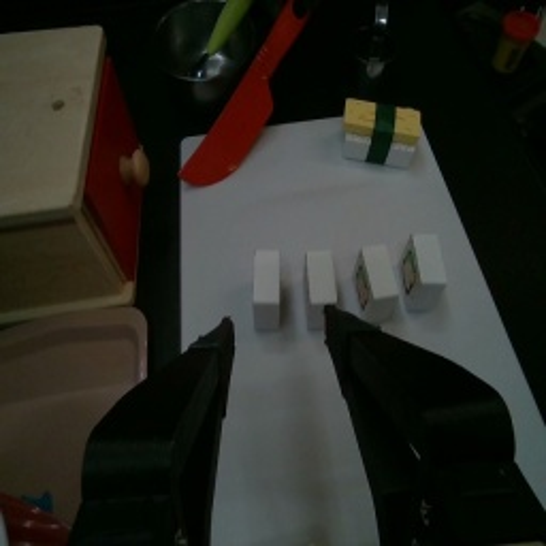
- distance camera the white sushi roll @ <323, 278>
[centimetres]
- It's 26.0 cm away.
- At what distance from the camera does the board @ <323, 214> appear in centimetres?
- Somewhere near 33.4 cm.
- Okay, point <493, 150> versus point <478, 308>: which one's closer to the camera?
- Point <478, 308> sits closer.
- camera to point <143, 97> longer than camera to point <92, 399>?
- yes
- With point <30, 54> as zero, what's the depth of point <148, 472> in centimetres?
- Around -19.4 cm, I think.
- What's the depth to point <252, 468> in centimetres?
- Approximately 24.5 cm.
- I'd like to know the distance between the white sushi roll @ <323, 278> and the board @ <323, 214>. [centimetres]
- Close to 8.9 cm.
